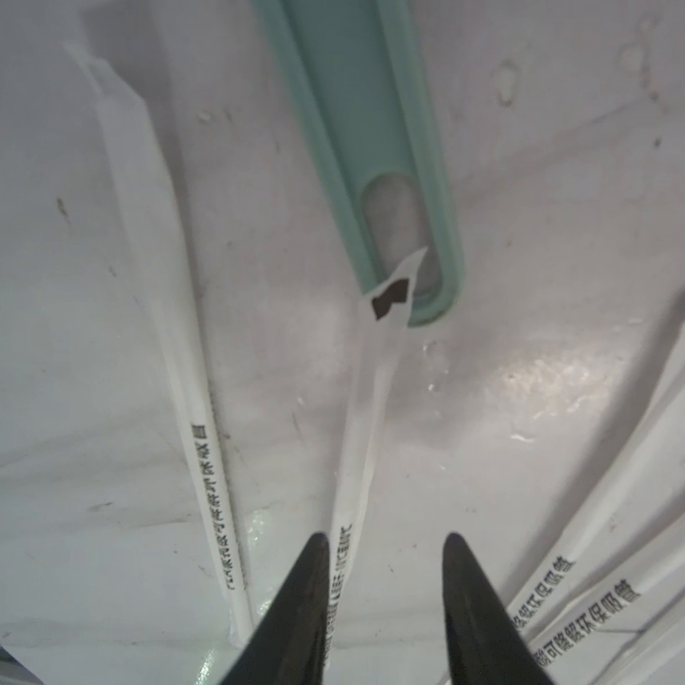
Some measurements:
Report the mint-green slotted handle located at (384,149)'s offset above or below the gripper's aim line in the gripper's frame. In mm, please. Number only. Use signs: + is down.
-85
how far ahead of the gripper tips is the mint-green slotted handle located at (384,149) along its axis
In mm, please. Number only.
10
